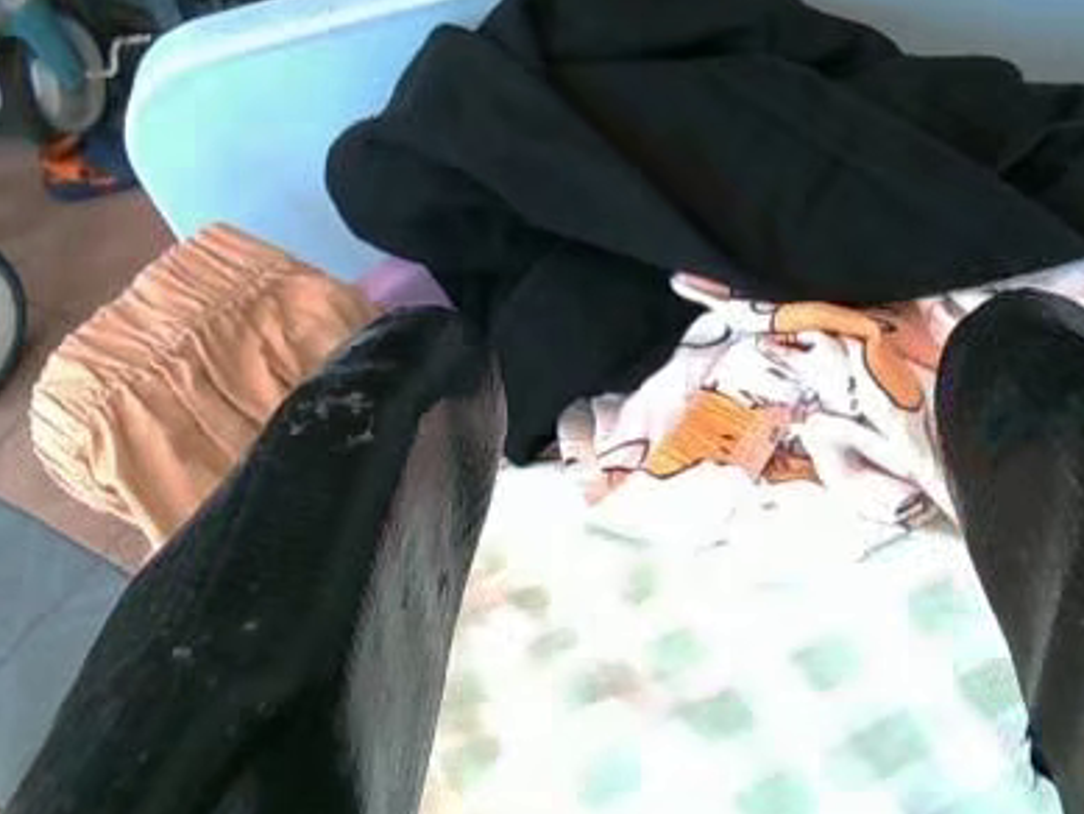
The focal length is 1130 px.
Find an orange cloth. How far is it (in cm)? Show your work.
Position in the image: (171, 388)
Endpoints: (66, 493), (288, 254)
Size in the image = √((288 - 66)² + (493 - 254)²) = 326 px
Real size ≈ 9.0 cm
Distance = focal length · real size / size in the image = 1130 · 9.0 / 326 = 31.2 cm
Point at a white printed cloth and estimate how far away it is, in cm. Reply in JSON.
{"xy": [865, 388], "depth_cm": 27.3}
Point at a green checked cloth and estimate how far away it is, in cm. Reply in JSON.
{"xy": [725, 751], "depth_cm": 24.3}
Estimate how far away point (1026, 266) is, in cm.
29.1
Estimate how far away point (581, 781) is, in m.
0.247
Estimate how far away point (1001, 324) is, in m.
0.097
